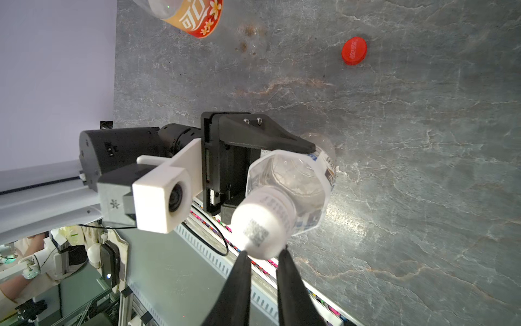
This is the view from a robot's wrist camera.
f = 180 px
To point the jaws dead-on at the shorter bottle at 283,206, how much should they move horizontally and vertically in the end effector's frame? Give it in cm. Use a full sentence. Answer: In the gripper frame, pointing the fingers straight at the shorter bottle at 283,206 calls for a shift of 1.0 centimeters right and 2.4 centimeters up.
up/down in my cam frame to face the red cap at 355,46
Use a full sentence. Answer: To aim directly at the red cap at 355,46, the end effector must shift, in its own camera frame, up.
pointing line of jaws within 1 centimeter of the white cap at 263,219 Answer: no
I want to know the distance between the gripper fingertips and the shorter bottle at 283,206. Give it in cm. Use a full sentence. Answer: The separation between the fingertips and the shorter bottle at 283,206 measures 2.9 centimeters.
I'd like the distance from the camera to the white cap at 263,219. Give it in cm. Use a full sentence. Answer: The z-distance from the camera to the white cap at 263,219 is 9.0 centimeters.
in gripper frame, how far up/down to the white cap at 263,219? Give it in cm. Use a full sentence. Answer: The up/down move of the end effector in its own frame that lines it up with the white cap at 263,219 is 2.3 centimeters up.
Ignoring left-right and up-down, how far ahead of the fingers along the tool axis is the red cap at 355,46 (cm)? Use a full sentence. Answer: Measured along the approach axis, the fingertips are short of the red cap at 355,46 by 20.5 centimeters.
